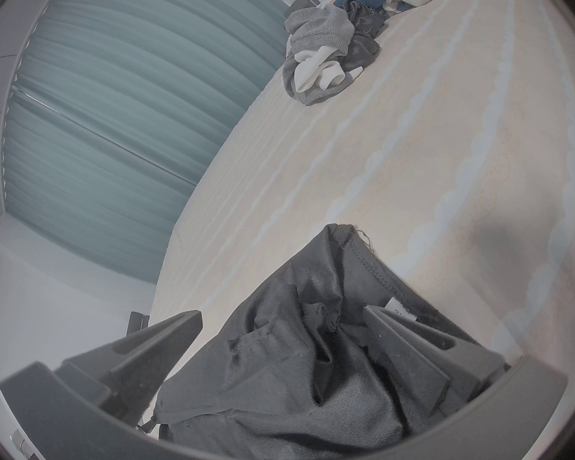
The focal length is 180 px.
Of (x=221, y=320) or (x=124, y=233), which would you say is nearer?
(x=221, y=320)

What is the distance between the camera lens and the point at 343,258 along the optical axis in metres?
0.136

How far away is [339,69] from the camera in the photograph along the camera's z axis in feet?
0.679

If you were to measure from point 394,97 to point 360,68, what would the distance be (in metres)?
0.123

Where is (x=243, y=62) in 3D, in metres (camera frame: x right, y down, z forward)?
(-0.318, -1.251, 0.981)

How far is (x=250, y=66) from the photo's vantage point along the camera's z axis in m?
1.015

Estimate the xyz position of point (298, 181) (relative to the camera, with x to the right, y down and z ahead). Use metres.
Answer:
(0.015, -0.063, 0.227)

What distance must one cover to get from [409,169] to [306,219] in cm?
10.9

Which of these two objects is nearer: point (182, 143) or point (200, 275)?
point (200, 275)

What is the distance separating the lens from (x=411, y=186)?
0.116m

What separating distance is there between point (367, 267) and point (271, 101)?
67.7 cm

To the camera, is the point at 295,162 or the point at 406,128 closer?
the point at 406,128

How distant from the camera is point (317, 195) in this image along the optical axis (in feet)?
0.624

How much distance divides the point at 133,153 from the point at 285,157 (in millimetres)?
1601

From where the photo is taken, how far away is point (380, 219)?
12.8 centimetres

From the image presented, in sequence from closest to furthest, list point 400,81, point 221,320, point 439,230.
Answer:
point 439,230 → point 400,81 → point 221,320

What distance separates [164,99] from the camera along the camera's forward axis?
37.46 inches

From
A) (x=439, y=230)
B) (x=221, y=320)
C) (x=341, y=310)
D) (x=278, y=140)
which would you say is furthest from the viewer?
(x=278, y=140)

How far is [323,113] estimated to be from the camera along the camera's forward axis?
247 mm

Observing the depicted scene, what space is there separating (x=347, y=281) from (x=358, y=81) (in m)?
0.290

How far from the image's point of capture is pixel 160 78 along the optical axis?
843 millimetres

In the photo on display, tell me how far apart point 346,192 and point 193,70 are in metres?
1.536

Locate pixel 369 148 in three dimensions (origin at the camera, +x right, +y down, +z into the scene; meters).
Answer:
(0.082, -0.081, 0.159)
